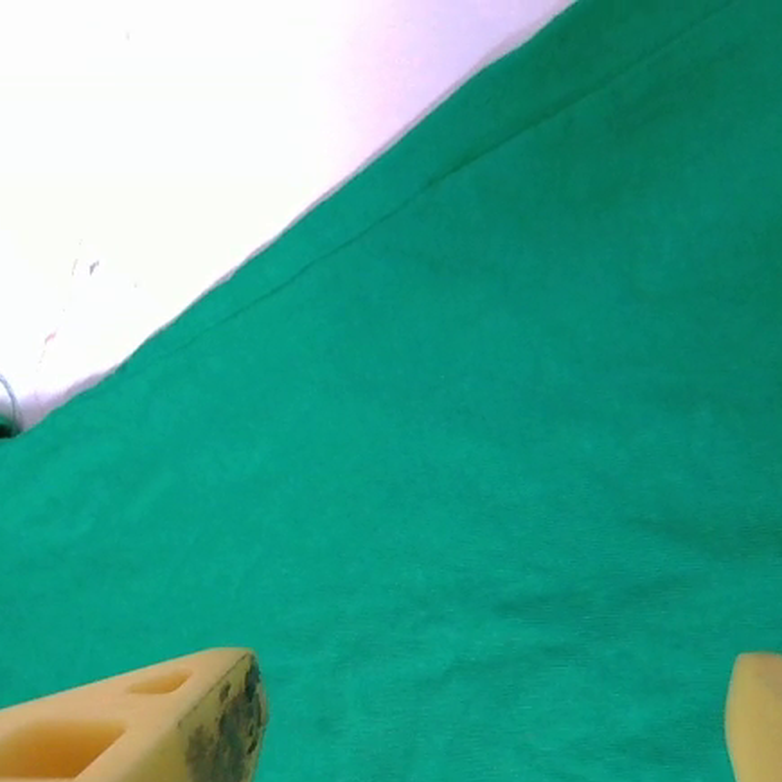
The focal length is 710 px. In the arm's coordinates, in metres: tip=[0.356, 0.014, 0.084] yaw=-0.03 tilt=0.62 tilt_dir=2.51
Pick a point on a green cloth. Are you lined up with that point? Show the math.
Green cloth: at (658, 376)
Where the gripper would land if it went straight down: (657, 550)
Offset right in the image ≈ -0.001 m
Offset up in the image ≈ 0.037 m
Image right, in the arm's axes = (cos(yaw), sin(yaw)) = (cos(-0.03), sin(-0.03)) = (1.000, -0.030)
Image up, in the arm's axes = (-sin(yaw), cos(yaw)) = (0.030, 1.000)
Move = offset right × image right + offset up × image up = -0.001 × (1.000, -0.030) + 0.037 × (0.030, 1.000) = (0.000, 0.037) m
Goal = tip + move = (0.356, 0.014) + (0.000, 0.037) = (0.356, 0.051) m
Length of the move = √(0.000² + 0.037²) = 0.037 m
Lined up (within 0.02 m)? 0.037 ≥ 0.02, so no
